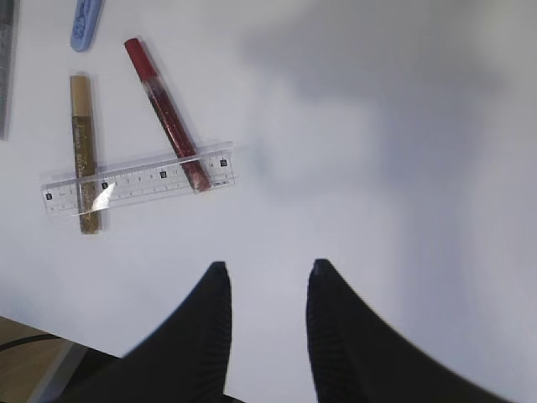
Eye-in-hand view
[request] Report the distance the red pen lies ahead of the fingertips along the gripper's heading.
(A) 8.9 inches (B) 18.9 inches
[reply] A
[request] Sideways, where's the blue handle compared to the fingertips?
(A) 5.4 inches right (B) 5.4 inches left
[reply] B
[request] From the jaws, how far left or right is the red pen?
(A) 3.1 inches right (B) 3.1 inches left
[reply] B
